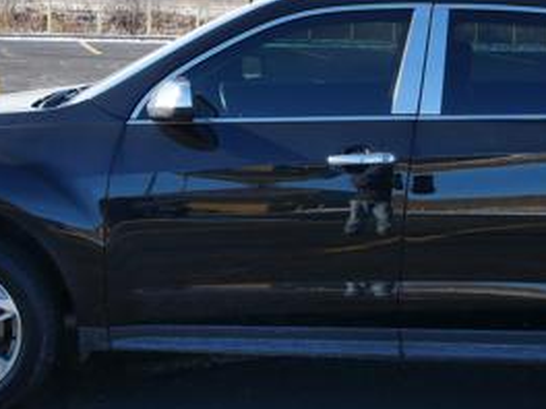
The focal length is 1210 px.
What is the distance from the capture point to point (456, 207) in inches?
185

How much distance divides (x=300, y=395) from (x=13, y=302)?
4.32ft

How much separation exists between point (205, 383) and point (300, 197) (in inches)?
48.1

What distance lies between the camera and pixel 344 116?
4819mm

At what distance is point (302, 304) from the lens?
482cm

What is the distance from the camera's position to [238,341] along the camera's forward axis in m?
4.88

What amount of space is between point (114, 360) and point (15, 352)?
958 millimetres

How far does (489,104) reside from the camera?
4.79m

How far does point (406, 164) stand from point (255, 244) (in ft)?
2.21

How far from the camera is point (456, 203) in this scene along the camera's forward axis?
4706mm

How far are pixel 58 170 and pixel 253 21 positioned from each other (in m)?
0.98

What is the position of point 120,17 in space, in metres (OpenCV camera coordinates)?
(-5.32, -6.59, 42.83)

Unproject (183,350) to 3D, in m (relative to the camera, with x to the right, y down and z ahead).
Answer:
(-0.35, 0.58, 4.89)

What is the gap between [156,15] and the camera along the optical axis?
43.6 m

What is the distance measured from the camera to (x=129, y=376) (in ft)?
18.4

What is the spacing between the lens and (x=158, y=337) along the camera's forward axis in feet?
16.2

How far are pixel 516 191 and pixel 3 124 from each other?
6.80 feet

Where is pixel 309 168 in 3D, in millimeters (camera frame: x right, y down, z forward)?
(143, -142, 4737)
